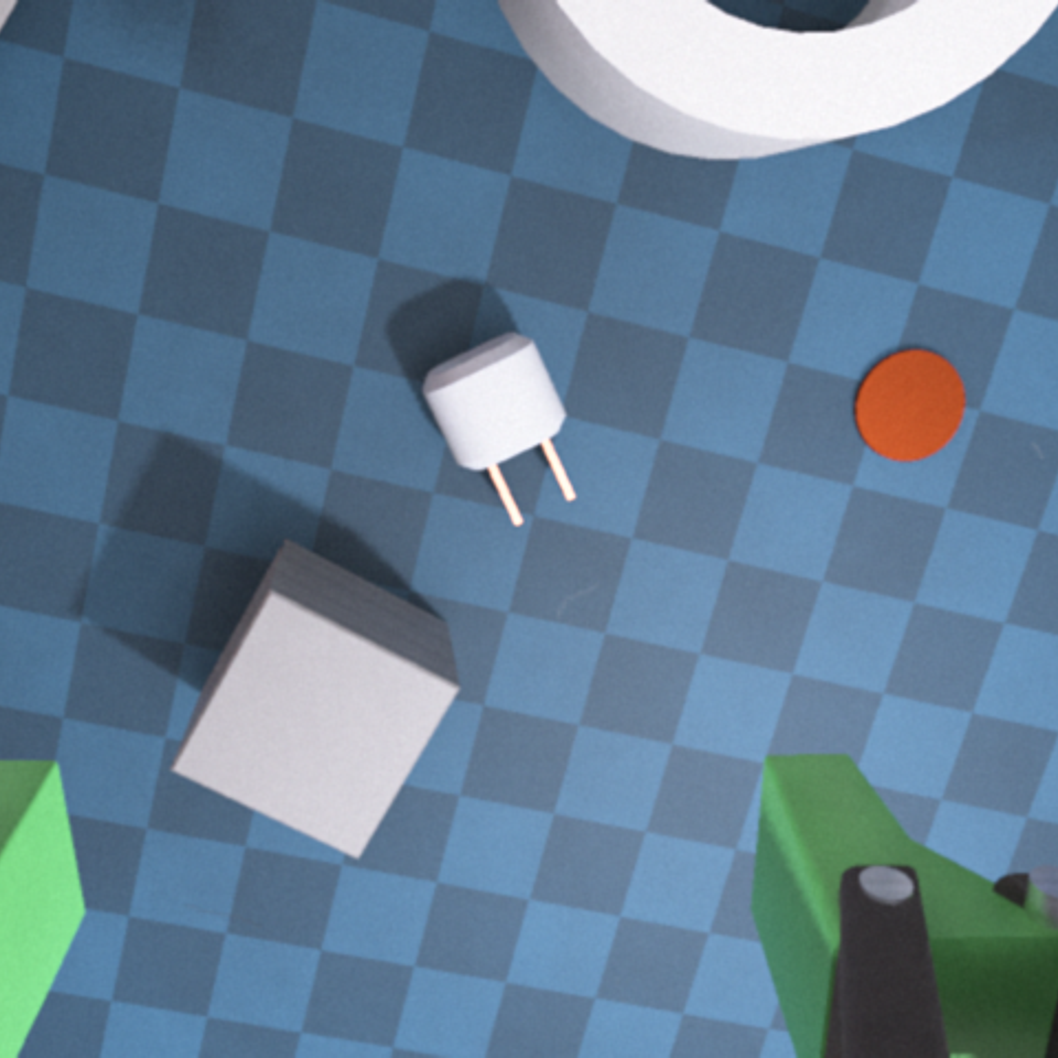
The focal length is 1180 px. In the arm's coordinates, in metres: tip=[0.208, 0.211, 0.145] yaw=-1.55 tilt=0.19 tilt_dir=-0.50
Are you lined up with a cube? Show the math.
Cube: pixel (320, 702)
Where the gripper would land: (394, 542)
Offset right in the picture: about -0.016 m
Offset up in the picture: about -0.022 m
Picture right, in the arm's axes = (cos(yaw), sin(yaw)) = (cos(-1.55), sin(-1.55)) = (0.021, -1.000)
Picture up, in the arm's axes = (-sin(yaw), cos(yaw)) = (1.000, 0.021)
Move = offset right * picture right + offset up * picture up = -0.016 * (0.021, -1.000) + (-0.022) * (1.000, 0.021) = (-0.022, 0.016) m
New position = tip + move = (0.208, 0.211) + (-0.022, 0.016) = (0.186, 0.227) m
Length of the move = sqrt((-0.022)^2 + 0.016^2) = 0.027 m
Lined up (within 0.02 m)? 0.027 >= 0.02, so no
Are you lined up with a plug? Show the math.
Plug: pixel (497, 406)
Where the gripper would land: (394, 542)
Offset right in the picture: about 0.022 m
Offset up in the picture: about 0.034 m
Picture right, in the arm's axes = (cos(yaw), sin(yaw)) = (cos(-1.55), sin(-1.55)) = (0.021, -1.000)
Picture up, in the arm's axes = (-sin(yaw), cos(yaw)) = (1.000, 0.021)
Move = offset right * picture right + offset up * picture up = 0.022 * (0.021, -1.000) + 0.034 * (1.000, 0.021) = (0.034, -0.021) m
New position = tip + move = (0.208, 0.211) + (0.034, -0.021) = (0.242, 0.190) m
Length of the move = sqrt(0.034^2 + (-0.021)^2) = 0.040 m
Lined up (within 0.02 m)? 0.040 >= 0.02, so no
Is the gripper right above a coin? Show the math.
Coin: pixel (909, 404)
Where the gripper would land: (394, 542)
Offset right in the picture: about 0.119 m
Offset up in the picture: about 0.029 m
Picture right, in the arm's axes = (cos(yaw), sin(yaw)) = (cos(-1.55), sin(-1.55)) = (0.021, -1.000)
Picture up, in the arm's axes = (-sin(yaw), cos(yaw)) = (1.000, 0.021)
Move = offset right * picture right + offset up * picture up = 0.119 * (0.021, -1.000) + 0.029 * (1.000, 0.021) = (0.031, -0.118) m
New position = tip + move = (0.208, 0.211) + (0.031, -0.118) = (0.239, 0.093) m
Length of the move = sqrt(0.031^2 + (-0.118)^2) = 0.122 m
Lined up (within 0.02 m)? 0.122 >= 0.02, so no
